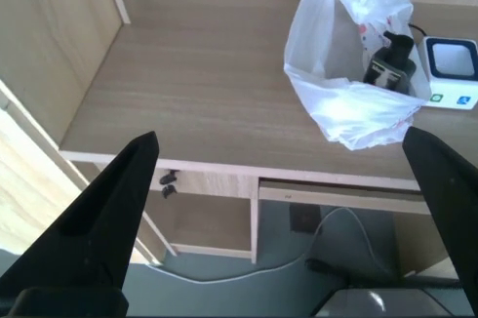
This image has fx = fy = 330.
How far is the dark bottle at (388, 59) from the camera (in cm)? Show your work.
Real span ≈ 6.0 cm
Endpoints: (373, 55), (414, 68)
Apparent span = √((414 − 373)² + (68 − 55)²) = 43 px
Distance = focal length × real span / apparent span = 330 × 6.0 / 43 = 46.0 cm
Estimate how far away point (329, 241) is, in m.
1.105
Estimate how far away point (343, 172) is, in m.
0.481
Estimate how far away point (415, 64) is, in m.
0.469
